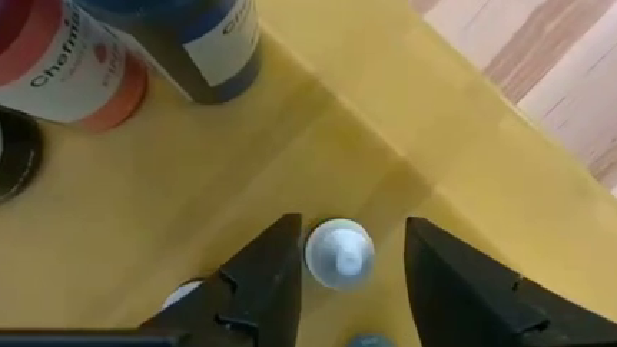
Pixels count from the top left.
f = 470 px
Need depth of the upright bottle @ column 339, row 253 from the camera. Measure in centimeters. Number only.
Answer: 10.2
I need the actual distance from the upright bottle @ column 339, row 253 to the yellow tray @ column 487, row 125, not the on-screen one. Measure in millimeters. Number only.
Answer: 83
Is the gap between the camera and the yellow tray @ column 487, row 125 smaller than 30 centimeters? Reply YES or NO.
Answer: YES.
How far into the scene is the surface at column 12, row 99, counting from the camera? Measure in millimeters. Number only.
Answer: 100
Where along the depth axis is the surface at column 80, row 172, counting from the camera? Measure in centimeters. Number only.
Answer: 15.0
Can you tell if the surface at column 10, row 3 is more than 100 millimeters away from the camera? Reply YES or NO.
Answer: NO.
